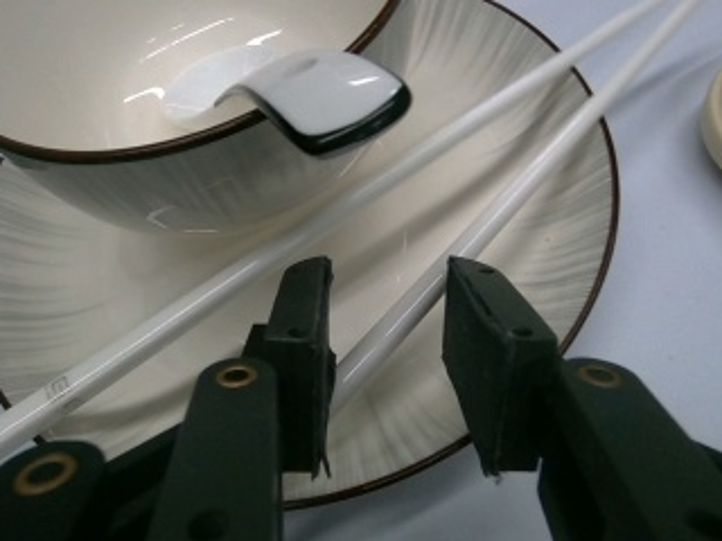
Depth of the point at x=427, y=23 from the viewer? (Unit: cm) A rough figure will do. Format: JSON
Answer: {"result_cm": 17}
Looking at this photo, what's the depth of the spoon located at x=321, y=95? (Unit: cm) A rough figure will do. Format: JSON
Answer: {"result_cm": 7}
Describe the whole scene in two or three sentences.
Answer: A dark gripper with two jaws reaches over a pale, streaked plate with a brown rim. A matching bowl with a white spoon hooked over its edge sits on the plate, and two long white chopsticks lie across it. Everything rests on a pale, bluish-white surface.
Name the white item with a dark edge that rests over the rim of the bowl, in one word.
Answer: Spoon
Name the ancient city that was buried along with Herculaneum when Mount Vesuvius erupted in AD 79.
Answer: The city was Pompeii.
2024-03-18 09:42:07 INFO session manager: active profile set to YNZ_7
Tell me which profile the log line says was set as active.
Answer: The active profile was set to YNZ_7.
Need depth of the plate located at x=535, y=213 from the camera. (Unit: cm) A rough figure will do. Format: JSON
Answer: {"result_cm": 14}
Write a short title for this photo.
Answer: Gripper Above a Table Setting
